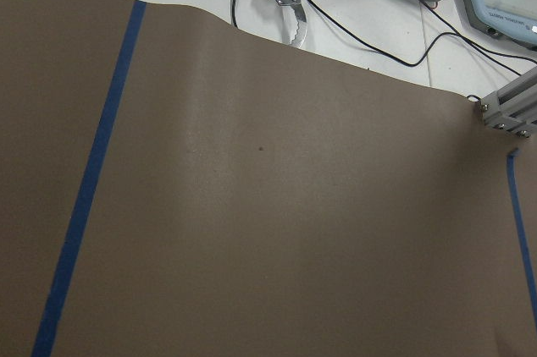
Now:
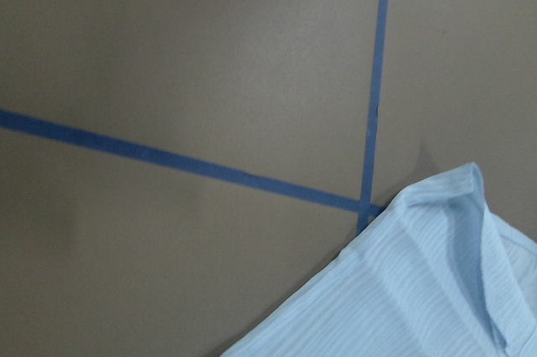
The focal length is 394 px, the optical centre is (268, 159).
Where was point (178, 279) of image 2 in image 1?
out of view
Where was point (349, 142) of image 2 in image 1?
out of view
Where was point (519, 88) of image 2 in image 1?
out of view
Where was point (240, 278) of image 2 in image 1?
out of view
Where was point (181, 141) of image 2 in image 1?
out of view
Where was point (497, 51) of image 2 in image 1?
out of view
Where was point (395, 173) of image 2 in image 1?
out of view
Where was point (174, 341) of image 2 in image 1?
out of view
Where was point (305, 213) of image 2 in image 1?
out of view
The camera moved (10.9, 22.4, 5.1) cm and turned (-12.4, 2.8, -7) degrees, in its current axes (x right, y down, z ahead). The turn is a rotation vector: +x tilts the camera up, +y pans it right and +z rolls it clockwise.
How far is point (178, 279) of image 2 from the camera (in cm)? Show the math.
In image 1: out of view, so can't triangulate
Estimated depth: about 23.4 cm
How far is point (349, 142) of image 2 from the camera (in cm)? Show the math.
In image 1: out of view, so can't triangulate
Estimated depth: about 29.5 cm
